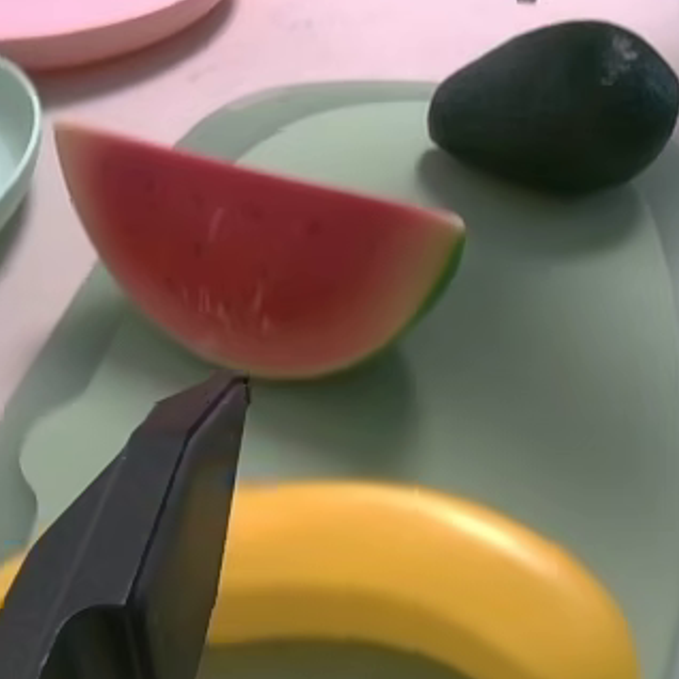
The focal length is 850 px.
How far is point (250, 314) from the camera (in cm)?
23.2
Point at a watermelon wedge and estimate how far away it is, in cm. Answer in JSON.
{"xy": [282, 278], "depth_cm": 22.1}
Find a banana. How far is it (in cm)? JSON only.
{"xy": [417, 571], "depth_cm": 18.3}
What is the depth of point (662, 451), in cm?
24.3
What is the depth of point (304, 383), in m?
0.264
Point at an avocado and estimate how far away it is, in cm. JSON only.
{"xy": [569, 107], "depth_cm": 29.7}
